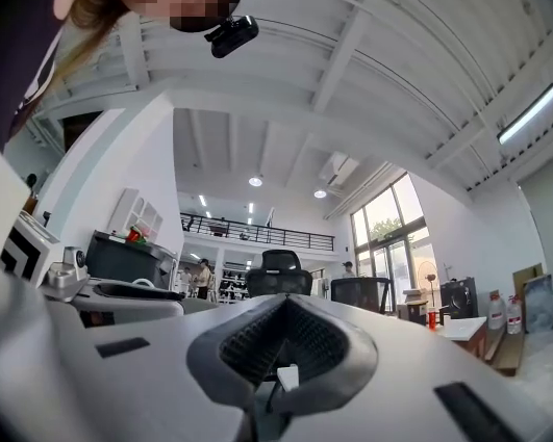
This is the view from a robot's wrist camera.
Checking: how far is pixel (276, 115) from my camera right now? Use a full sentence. In camera coordinates, pixel (276, 115) has a depth of 1.28 m.
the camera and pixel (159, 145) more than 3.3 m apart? No.
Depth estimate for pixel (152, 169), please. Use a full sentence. From the lens, pixel (152, 169) is about 2.12 m away.
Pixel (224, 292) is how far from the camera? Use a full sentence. The camera sees pixel (224, 292) at a depth of 5.52 m.
